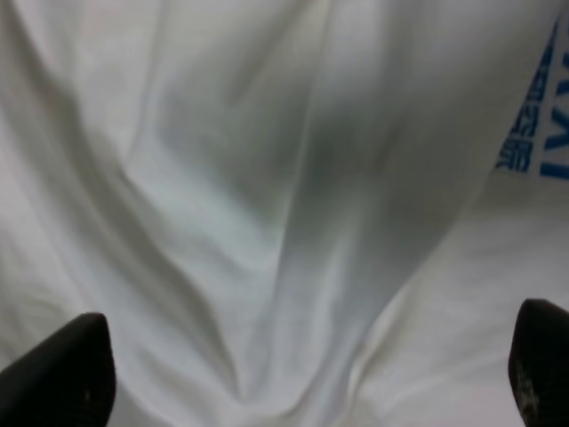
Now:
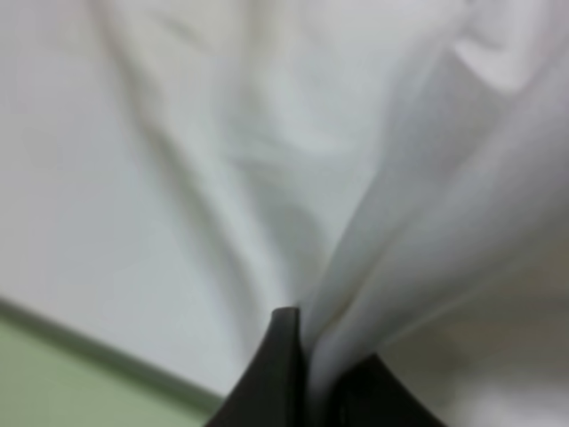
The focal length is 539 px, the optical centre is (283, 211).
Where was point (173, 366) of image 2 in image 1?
out of view
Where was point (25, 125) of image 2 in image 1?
out of view
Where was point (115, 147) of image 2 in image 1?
out of view
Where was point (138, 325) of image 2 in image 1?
out of view
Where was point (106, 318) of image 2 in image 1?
out of view
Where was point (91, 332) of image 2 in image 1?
out of view
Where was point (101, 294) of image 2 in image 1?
out of view
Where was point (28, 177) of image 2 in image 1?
out of view
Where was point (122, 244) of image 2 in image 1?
out of view
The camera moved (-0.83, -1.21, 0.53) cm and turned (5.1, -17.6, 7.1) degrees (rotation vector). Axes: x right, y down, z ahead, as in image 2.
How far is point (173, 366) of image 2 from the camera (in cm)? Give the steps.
In image 1: out of view, so can't triangulate
Depth by eye: about 23.7 cm
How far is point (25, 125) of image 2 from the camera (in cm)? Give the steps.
In image 1: out of view, so can't triangulate
Depth by eye: about 23.6 cm
